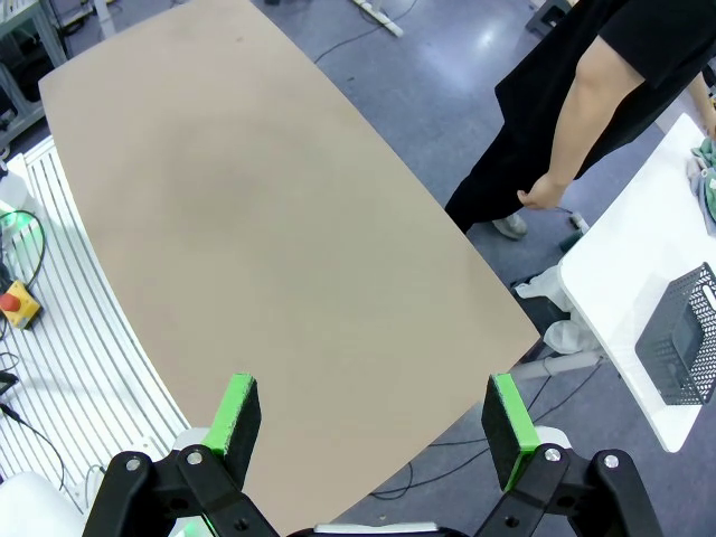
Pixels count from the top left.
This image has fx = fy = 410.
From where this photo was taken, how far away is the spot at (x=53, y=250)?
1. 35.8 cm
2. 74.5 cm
2.
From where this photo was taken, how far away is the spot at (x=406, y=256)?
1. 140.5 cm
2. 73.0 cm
2.
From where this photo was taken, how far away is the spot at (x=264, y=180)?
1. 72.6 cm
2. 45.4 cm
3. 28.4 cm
1.
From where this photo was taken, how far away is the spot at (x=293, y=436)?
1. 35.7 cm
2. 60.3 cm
2.
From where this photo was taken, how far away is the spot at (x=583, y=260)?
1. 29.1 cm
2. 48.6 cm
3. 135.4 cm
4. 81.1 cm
4.
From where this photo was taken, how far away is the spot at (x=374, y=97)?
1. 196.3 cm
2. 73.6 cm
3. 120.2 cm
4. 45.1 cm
1.
